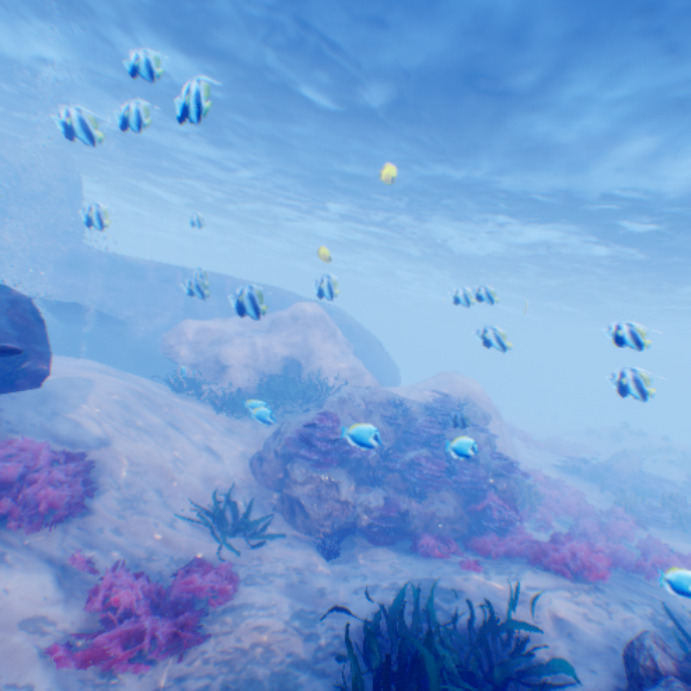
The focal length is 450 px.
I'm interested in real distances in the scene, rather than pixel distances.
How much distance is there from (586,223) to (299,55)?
1632 centimetres

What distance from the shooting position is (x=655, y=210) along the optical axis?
64.7 feet

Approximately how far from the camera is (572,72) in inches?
484

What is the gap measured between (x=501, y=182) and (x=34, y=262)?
21.9 meters

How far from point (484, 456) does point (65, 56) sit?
20694 millimetres

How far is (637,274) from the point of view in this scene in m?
30.2

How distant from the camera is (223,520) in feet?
31.6

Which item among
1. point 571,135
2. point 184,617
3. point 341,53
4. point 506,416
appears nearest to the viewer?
point 184,617

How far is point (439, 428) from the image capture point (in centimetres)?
1306

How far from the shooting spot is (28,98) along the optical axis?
2262 cm

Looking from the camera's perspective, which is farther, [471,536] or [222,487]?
[222,487]

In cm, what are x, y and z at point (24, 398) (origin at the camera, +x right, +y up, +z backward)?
(-666, -114, -932)

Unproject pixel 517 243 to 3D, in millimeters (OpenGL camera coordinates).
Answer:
(10995, 6384, -29012)

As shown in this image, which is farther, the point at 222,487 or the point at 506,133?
the point at 506,133

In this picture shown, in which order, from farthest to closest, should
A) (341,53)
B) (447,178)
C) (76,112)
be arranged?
(447,178)
(341,53)
(76,112)

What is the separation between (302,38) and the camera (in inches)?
529

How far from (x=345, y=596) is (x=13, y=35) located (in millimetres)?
21491

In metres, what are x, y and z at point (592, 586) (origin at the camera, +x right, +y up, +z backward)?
(4.61, -4.52, -8.01)

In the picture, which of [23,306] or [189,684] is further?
[23,306]

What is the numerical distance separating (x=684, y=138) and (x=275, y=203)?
78.7 ft

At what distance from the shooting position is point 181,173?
29.6m

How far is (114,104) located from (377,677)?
2424 centimetres

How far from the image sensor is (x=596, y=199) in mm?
19882
